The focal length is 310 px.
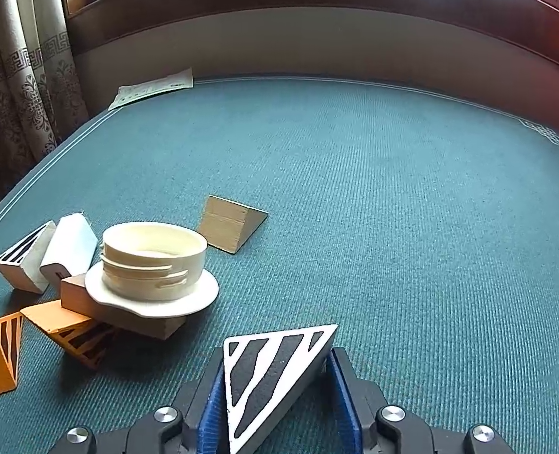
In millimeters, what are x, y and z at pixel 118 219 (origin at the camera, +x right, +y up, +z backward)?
(-119, 9, -207)

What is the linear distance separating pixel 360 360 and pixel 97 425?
124 millimetres

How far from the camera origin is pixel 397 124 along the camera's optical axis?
299 mm

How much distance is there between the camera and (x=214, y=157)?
10.16 inches

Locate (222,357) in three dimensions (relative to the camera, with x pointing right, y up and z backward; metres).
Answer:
(-0.021, -0.048, -0.105)

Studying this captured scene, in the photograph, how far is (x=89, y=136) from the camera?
1.160 ft

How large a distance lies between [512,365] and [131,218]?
9.99 inches

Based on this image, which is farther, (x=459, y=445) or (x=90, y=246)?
(x=90, y=246)

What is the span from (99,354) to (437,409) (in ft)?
0.519

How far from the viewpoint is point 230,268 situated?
165 mm

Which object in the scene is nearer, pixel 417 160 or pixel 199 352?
pixel 199 352

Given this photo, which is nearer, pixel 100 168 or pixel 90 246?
pixel 90 246

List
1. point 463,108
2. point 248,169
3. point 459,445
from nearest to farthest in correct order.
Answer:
1. point 459,445
2. point 248,169
3. point 463,108

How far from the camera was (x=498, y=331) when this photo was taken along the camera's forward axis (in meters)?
0.122

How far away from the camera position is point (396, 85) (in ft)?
1.358

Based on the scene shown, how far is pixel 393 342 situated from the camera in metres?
0.126

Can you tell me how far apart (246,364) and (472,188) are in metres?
0.219

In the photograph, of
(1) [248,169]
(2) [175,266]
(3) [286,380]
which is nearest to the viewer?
(3) [286,380]

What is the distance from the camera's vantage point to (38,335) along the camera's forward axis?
0.441ft

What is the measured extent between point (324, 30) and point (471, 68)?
0.255m

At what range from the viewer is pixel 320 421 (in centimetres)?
10.2

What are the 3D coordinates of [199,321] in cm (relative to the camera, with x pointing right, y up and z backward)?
(-3.9, -4.5, -14.1)

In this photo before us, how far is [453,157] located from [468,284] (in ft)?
0.500
